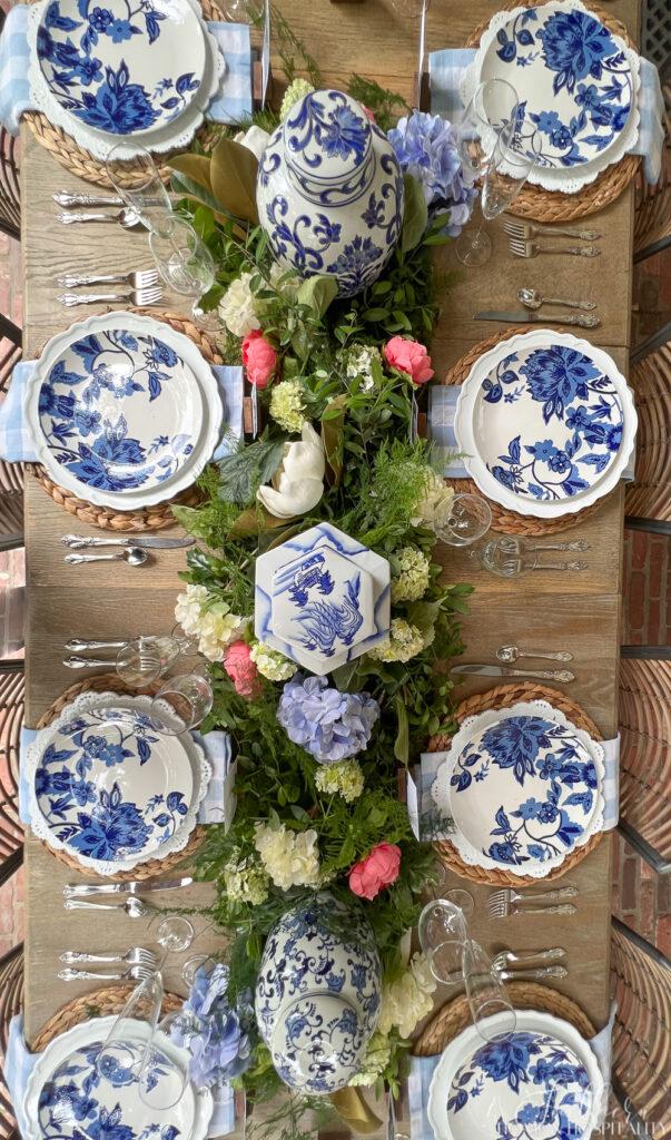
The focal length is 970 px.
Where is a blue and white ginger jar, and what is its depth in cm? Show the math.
Pixel: (332, 192)
Opposite edges: (316, 91), (345, 294)
Size in the image = √((345 - 316)² + (294 - 91)²) = 205 px
Physical size ≈ 25.7 cm
Distance from the camera = focal length × physical size / size in the image = 970 × 25.7 / 205 = 121.6 cm
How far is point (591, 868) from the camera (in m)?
1.63
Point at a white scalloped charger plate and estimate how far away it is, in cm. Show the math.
Pixel: (190, 399)
Opposite edges: (29, 381), (220, 433)
Size in the image = √((220 - 29)² + (433 - 381)²) = 198 px
Physical size ≈ 30.5 cm
Distance from the camera = focal length × physical size / size in the image = 970 × 30.5 / 198 = 149.4 cm
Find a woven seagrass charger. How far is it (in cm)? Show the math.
Pixel: (149, 512)
Opposite edges: (101, 528), (195, 325)
Size in the image = √((195 - 101)² + (528 - 325)²) = 224 px
Physical size ≈ 34.6 cm
Distance from the camera = focal length × physical size / size in the image = 970 × 34.6 / 224 = 149.8 cm
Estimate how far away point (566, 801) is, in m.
1.61
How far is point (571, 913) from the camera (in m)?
1.62
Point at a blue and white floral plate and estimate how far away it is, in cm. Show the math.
Pixel: (125, 411)
Opposite edges: (47, 344), (195, 477)
Size in the image = √((195 - 47)² + (477 - 344)²) = 199 px
Physical size ≈ 30.7 cm
Distance from the camera = focal length × physical size / size in the image = 970 × 30.7 / 199 = 149.6 cm
